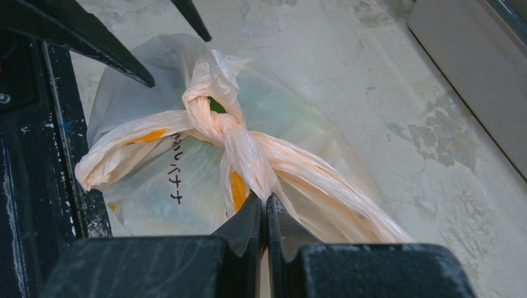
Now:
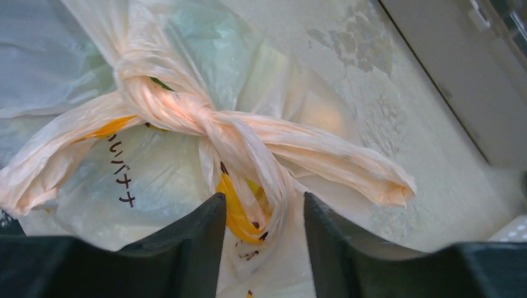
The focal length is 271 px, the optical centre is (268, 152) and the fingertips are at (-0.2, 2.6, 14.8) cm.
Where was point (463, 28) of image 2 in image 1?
out of view
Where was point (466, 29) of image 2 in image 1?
out of view
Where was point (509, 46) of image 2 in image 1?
out of view
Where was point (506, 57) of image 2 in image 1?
out of view
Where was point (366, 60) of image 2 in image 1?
[447, 154]
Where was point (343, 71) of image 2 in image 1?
[422, 164]
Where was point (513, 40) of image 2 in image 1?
out of view
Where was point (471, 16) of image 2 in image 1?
out of view
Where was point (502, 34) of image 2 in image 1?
out of view
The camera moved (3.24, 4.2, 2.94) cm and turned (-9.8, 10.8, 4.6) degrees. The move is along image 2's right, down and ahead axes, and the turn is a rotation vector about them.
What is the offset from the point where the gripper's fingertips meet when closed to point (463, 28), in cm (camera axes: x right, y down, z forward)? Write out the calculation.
Same point in image 1: out of view, so can't triangulate
Depth: about 26.0 cm
Right of the camera: about 19.1 cm
Down from the camera: about -12.1 cm
From the fingertips = (right, down, depth) - fingertips = (19.1, -12.1, 26.0) - (-0.2, 2.6, 14.8) = (19.3, -14.7, 11.2) cm
If I closed now, would that point be between the fingertips? no
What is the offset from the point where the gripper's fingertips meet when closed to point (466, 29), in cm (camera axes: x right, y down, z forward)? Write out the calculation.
Same point in image 1: out of view, so can't triangulate
Depth: about 25.9 cm
Right of the camera: about 19.2 cm
Down from the camera: about -12.0 cm
From the fingertips = (right, down, depth) - fingertips = (19.2, -12.0, 25.9) - (-0.2, 2.6, 14.8) = (19.4, -14.6, 11.1) cm
If I closed now, would that point be between the fingertips? no
